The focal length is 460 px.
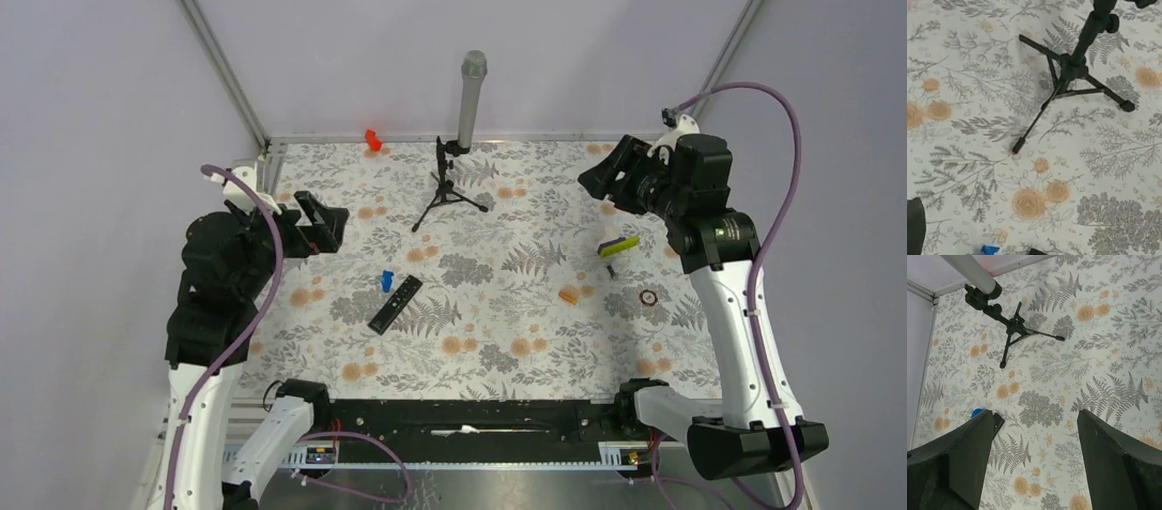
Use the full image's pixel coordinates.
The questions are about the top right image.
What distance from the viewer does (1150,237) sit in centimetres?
55.9

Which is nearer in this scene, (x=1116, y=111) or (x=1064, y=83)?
(x=1064, y=83)

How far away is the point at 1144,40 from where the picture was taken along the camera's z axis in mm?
735

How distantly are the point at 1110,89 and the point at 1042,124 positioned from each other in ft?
0.418

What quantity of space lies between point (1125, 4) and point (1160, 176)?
31.5 cm

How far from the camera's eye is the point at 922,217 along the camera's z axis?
5.84 inches

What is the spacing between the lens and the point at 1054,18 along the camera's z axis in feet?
2.326

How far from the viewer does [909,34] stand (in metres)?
0.624

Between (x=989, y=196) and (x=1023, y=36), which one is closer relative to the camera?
(x=989, y=196)

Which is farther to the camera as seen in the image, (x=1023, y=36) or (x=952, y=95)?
(x=1023, y=36)

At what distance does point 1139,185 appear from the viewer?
59.3 cm

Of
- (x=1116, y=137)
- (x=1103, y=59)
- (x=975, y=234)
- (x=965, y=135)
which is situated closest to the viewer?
(x=975, y=234)

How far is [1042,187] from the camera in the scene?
1.828 ft

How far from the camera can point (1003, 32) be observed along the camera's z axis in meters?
0.668

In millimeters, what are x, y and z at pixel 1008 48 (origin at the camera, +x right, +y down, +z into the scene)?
(-35, -111, 656)

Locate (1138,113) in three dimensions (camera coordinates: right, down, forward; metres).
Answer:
(0.149, -0.020, 0.655)

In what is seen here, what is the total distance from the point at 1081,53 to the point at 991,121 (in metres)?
0.142

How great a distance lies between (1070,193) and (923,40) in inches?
11.08

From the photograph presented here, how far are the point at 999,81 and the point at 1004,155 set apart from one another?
0.110m

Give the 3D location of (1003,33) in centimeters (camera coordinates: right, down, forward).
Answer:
(-4.3, -13.4, 66.8)

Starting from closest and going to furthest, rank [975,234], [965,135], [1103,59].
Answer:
1. [975,234]
2. [965,135]
3. [1103,59]

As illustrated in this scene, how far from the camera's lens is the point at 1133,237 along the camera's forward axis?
553mm

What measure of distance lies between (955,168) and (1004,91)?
5.19 inches
